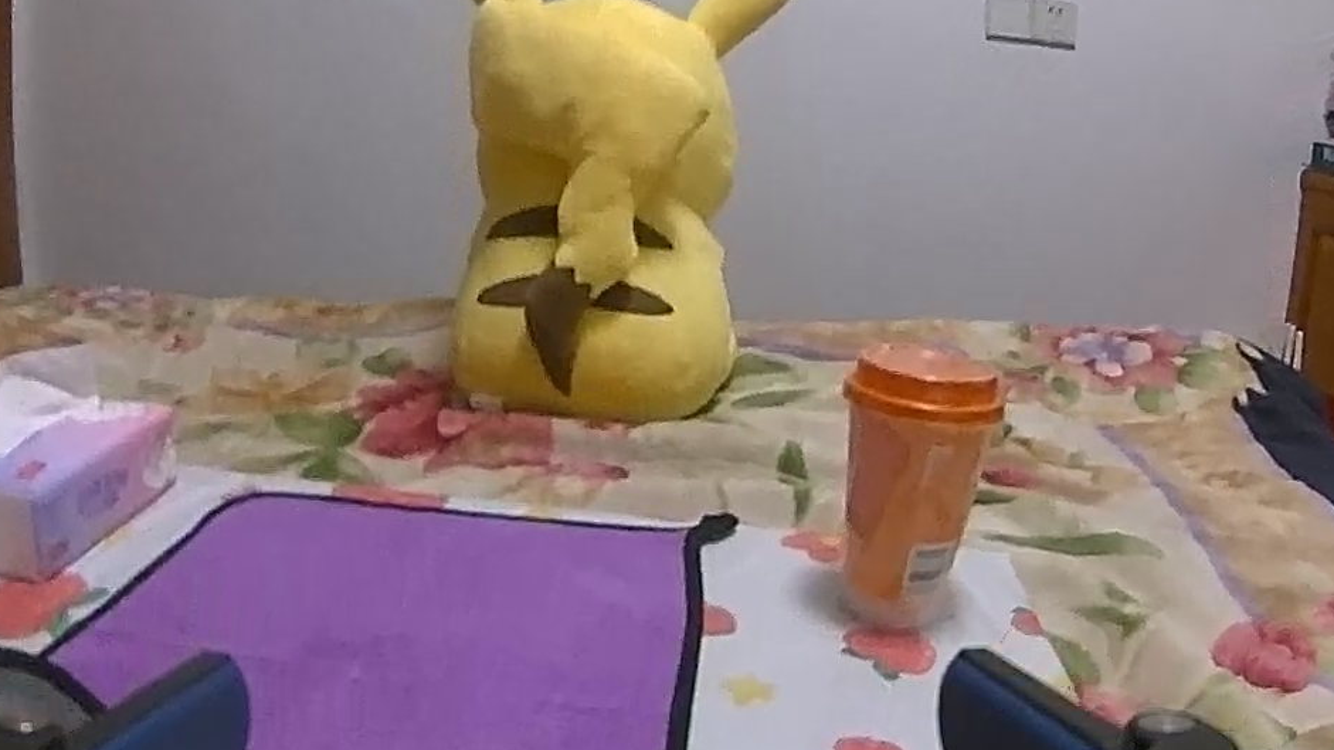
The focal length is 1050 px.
To place the orange cup at the tissue box at (23, 511), the robot would have to move it horizontally to the left in the image.
the yellow Pikachu plush is the destination; in depth from the camera, the orange cup goes farther
the depth move for the yellow Pikachu plush to reach the tissue box at (23, 511), relative to the camera, is closer
